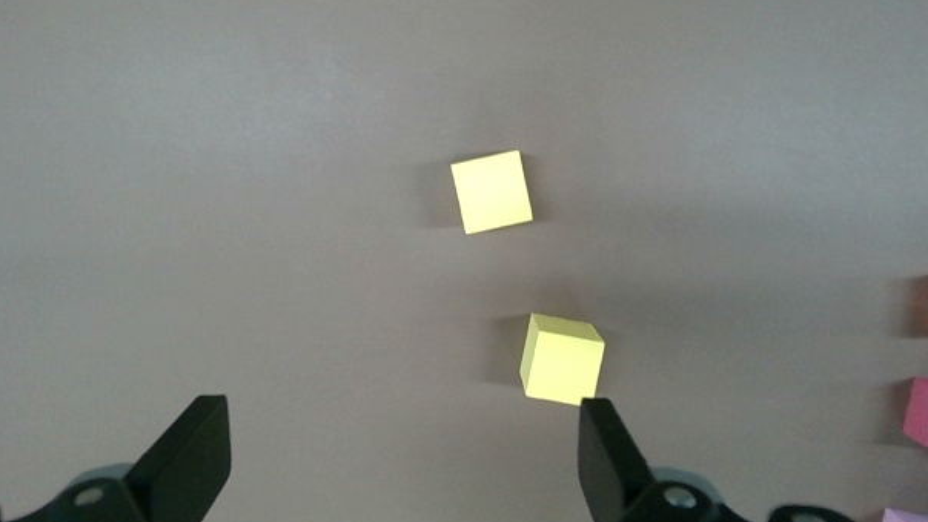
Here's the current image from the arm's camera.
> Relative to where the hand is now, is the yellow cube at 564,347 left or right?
Should be right.
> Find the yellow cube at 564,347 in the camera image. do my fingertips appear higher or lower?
In the camera image, the fingertips appear lower than the yellow cube at 564,347.
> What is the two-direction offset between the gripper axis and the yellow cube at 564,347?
Move 12.0 centimeters right and 9.6 centimeters down.
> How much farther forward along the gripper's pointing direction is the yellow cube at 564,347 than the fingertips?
Looks like 36.4 centimeters.
